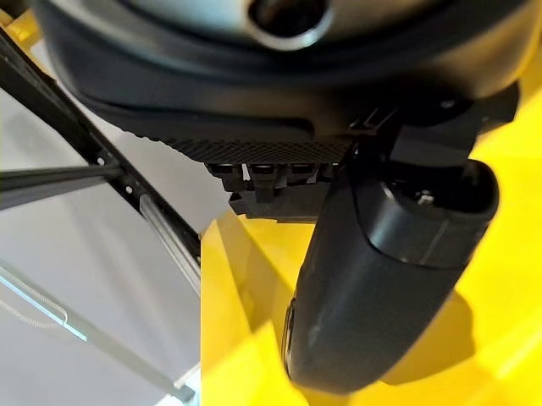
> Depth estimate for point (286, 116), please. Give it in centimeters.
5.6 cm.
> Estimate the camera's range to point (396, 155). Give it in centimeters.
5.4 cm.
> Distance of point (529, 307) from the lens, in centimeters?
11.6 cm.
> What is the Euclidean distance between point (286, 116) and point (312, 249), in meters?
0.041 m.
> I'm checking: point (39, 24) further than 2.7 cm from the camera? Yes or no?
Yes.
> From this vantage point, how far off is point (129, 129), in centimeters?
6.1 cm.
